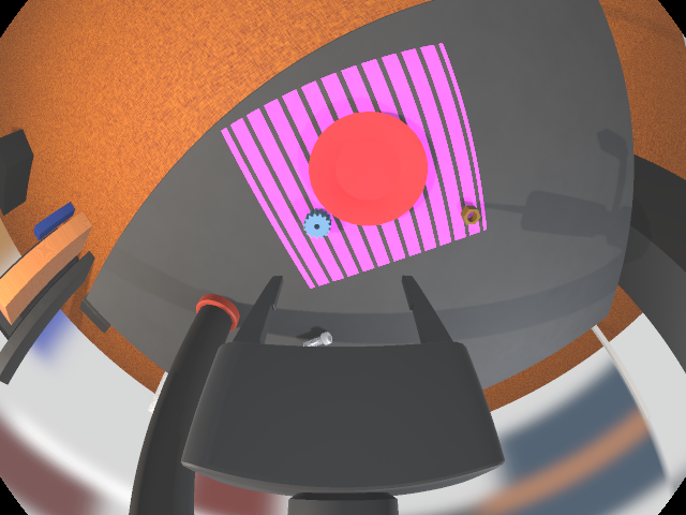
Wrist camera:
(1) If you measured straight from the bolt at pixel (317, 340) to the gear at pixel (317, 219) with a ruler, what would you get? Tell me briefly.
Solution: 25.9 centimeters
(2) Where along the depth axis is the bolt at pixel (317, 340), counting from the camera? Tell me briefly.
Solution: It's about 47.9 centimeters away.
(3) the camera and the gear at pixel (317, 219) less than 78 centimeters apart? True or false?
Solution: true
(4) Depth estimate for the spot at pixel (369, 122), please. Tell me briefly.
Solution: Roughly 27.2 centimeters.
(5) At what distance from the camera does the nut at pixel (472, 218) appear? Tell me briefly.
Solution: 34.8 centimeters, roughly.
(6) What is the true 3D distance from the nut at pixel (472, 218) to the plate at pixel (368, 168)? Tell me briefly.
Solution: Straight line: 17.6 centimeters.
(7) Work out how far the spot at pixel (242, 42) is from the camera's viewpoint. Tell me briefly.
Solution: 83.5 centimeters or so.
